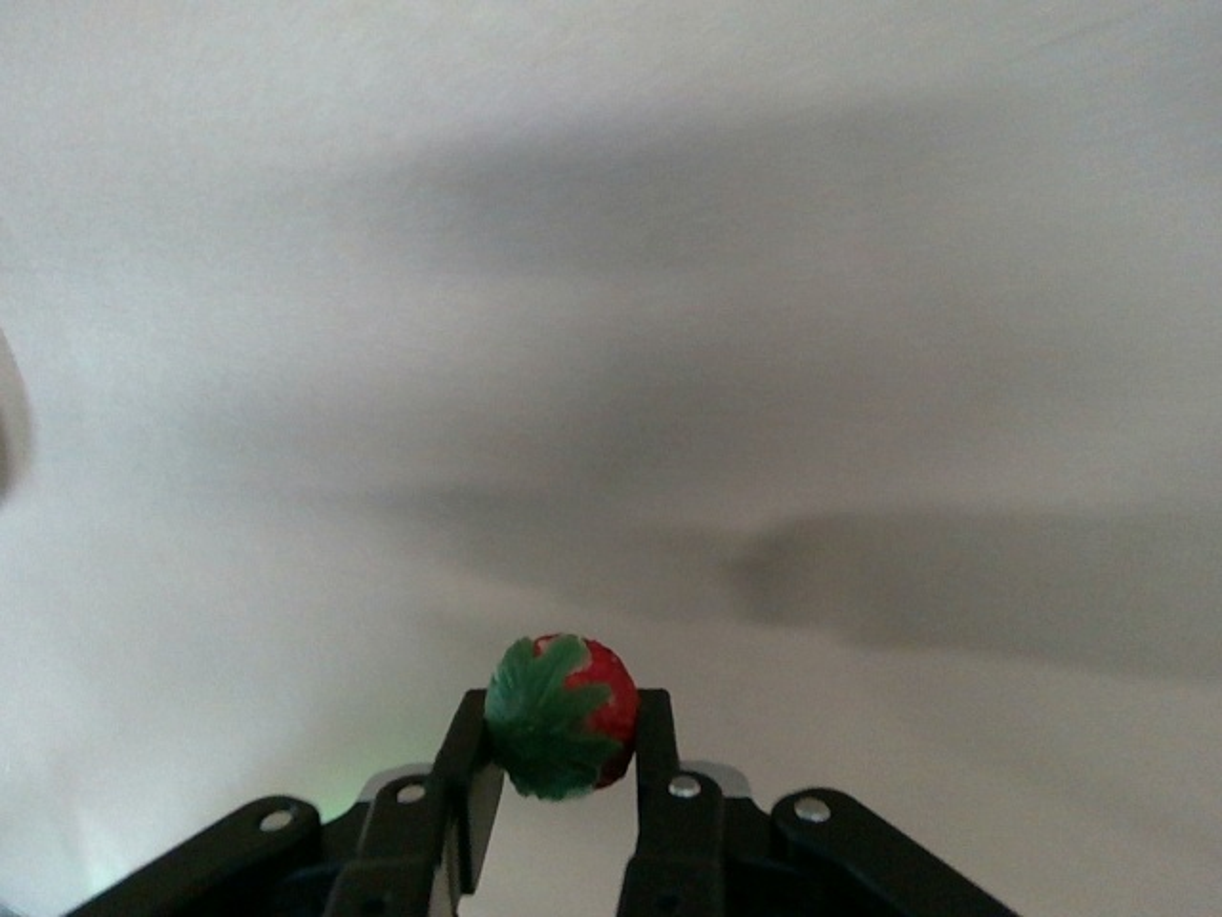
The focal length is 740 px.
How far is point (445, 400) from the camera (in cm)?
22.1
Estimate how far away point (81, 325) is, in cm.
28.3
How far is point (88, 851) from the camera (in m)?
0.53
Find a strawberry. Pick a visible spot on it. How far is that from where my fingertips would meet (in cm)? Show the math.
Where the fingertips would meet: pixel (567, 730), depth ~ 16.4 cm
Strawberry: pixel (562, 715), depth ~ 13.5 cm
Ahead = object depth - fingertip depth = 13.5 - 16.4 = -2.9 cm
Right of the fingertips ~ 0.1 cm
Down from the fingertips ~ -1.3 cm
Distance = sqrt(ahead**2 + right**2 + down**2) = sqrt((-2.9)**2 + 0.1**2 + (-1.3)**2) = 3.2 cm
